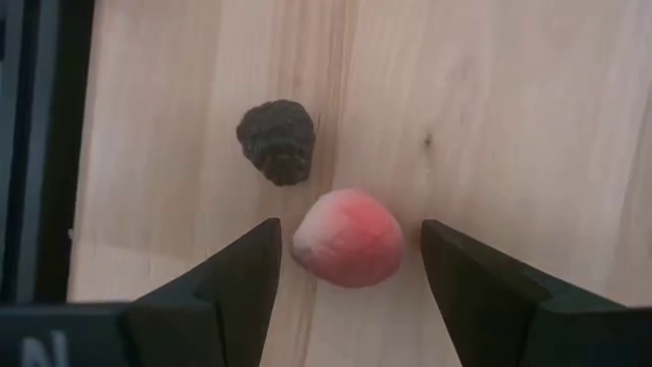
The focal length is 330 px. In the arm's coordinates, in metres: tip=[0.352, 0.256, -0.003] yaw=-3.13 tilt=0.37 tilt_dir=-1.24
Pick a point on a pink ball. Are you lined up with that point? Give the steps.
Pink ball: at (347, 244)
Going straight down, the gripper lands at: (356, 236)
Error right in the picture ≈ -0.002 m
Error up in the picture ≈ 0.002 m
Picture right, in the arm's axes = (cos(yaw), sin(yaw)) = (cos(-3.13), sin(-3.13)) = (-1.000, -0.012)
Picture up, in the arm's axes = (-sin(yaw), cos(yaw)) = (0.012, -1.000)
Move = error right × picture right + error up × picture up = -0.002 × (-1.000, -0.012) + 0.002 × (0.012, -1.000) = (0.002, -0.002) m
Target = tip + move = (0.352, 0.256) + (0.002, -0.002) = (0.354, 0.254) m
Length of the move = √(0.002² + (-0.002)²) = 0.003 m
Lined up (within 0.02 m)? 0.003 < 0.02, so yes
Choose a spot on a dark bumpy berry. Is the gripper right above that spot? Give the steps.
Dark bumpy berry: at (275, 127)
Going straight down, the gripper lands at: (356, 236)
Error right in the picture ≈ -0.023 m
Error up in the picture ≈ 0.033 m
Picture right, in the arm's axes = (cos(yaw), sin(yaw)) = (cos(-3.13), sin(-3.13)) = (-1.000, -0.012)
Picture up, in the arm's axes = (-sin(yaw), cos(yaw)) = (0.012, -1.000)
Move = error right × picture right + error up × picture up = -0.023 × (-1.000, -0.012) + 0.033 × (0.012, -1.000) = (0.023, -0.033) m
Target = tip + move = (0.352, 0.256) + (0.023, -0.033) = (0.375, 0.223) m
Length of the move = √(0.023² + (-0.033)²) = 0.040 m
Lined up (within 0.02 m)? 0.040 ≥ 0.02, so no
